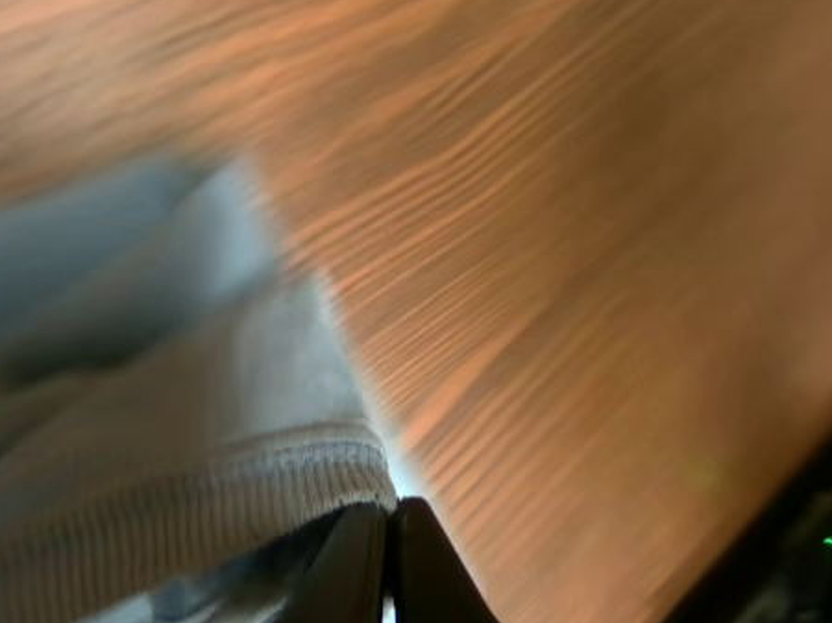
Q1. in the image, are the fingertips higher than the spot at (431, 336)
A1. no

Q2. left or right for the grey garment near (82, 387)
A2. left

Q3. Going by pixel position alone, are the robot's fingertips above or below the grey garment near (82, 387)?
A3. below

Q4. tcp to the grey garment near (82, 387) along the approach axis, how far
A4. roughly 0.062 m

